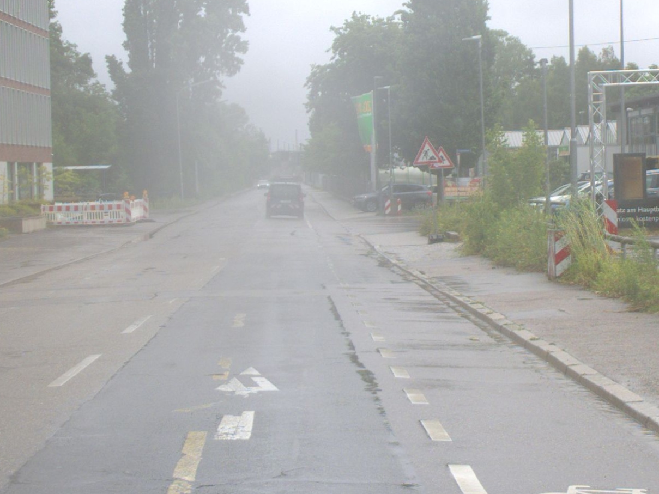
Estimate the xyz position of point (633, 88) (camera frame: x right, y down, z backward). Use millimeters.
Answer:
(5665, -2939, -34893)

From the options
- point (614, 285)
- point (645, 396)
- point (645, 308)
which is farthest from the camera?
point (614, 285)

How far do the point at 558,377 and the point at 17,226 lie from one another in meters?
56.5

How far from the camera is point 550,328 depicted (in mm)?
19685

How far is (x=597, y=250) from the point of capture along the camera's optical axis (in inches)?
1187

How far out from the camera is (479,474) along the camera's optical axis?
10024 mm

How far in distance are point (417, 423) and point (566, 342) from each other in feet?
21.8

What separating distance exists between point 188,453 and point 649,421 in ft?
12.3

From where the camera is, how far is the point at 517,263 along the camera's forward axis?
36465mm

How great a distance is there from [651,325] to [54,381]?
295 inches

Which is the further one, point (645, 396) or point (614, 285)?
point (614, 285)

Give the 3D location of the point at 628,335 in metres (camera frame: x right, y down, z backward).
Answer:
(2.96, 0.87, -18.56)

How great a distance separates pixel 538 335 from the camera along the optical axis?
63.8 feet

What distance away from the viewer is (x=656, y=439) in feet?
38.2

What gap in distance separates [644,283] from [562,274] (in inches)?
278

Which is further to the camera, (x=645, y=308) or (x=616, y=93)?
(x=616, y=93)

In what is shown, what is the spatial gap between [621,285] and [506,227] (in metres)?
14.8

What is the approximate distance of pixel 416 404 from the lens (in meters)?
12.9

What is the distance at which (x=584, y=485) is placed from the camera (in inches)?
381

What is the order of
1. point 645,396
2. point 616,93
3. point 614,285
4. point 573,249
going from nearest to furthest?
point 645,396
point 614,285
point 573,249
point 616,93

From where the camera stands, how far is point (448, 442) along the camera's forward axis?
11.2m

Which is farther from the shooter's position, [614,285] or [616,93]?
[616,93]

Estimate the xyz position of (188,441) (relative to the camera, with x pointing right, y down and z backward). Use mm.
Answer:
(-826, 1135, -10947)
